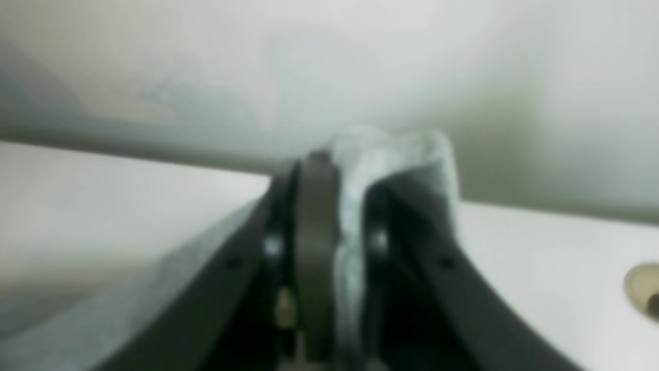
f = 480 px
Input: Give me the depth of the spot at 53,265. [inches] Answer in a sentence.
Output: From where the picture was taken, the spot at 53,265 is about 22.0 inches away.
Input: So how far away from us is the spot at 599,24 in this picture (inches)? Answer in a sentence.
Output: The estimated depth of the spot at 599,24 from the camera is 17.1 inches.
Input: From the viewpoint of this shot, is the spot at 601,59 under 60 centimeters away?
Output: yes
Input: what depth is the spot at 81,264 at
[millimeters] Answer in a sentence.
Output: From where the picture was taken, the spot at 81,264 is about 556 millimeters away.
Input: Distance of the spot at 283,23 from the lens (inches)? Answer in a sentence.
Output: The spot at 283,23 sits 20.8 inches from the camera.
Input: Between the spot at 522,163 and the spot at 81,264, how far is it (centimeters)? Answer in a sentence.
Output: The spot at 522,163 lies at a distance from the spot at 81,264 of about 52.9 centimeters.
